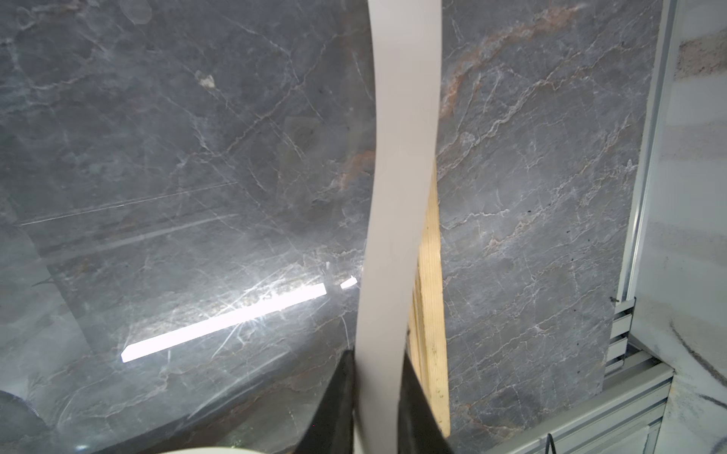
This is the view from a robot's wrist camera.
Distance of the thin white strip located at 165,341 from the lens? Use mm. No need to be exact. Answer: 132
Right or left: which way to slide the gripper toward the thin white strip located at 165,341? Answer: left
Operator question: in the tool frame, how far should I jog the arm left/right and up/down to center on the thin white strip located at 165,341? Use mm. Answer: 106 to the left, then 25 down
